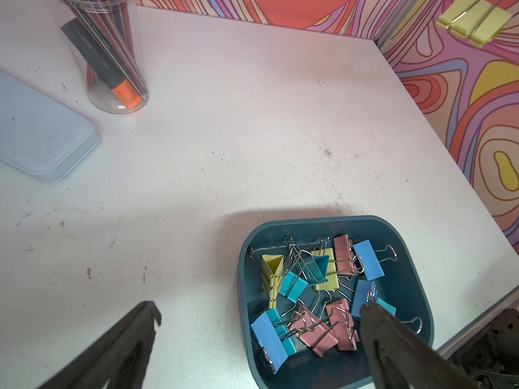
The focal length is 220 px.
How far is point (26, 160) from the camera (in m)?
0.241
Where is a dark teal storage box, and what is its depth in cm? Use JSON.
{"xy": [337, 371], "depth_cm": 23.4}
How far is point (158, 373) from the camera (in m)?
0.224
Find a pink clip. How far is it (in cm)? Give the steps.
Position in the image: (319, 336)
Opposite edges: (303, 341), (321, 321)
Apparent size = √((321 - 303)² + (341 - 321)²) = 27 px
Physical size ≈ 3.4 cm
Depth = focal length · physical size / apparent size = 220 · 3.4 / 27 = 27.7 cm
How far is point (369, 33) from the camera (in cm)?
72.1
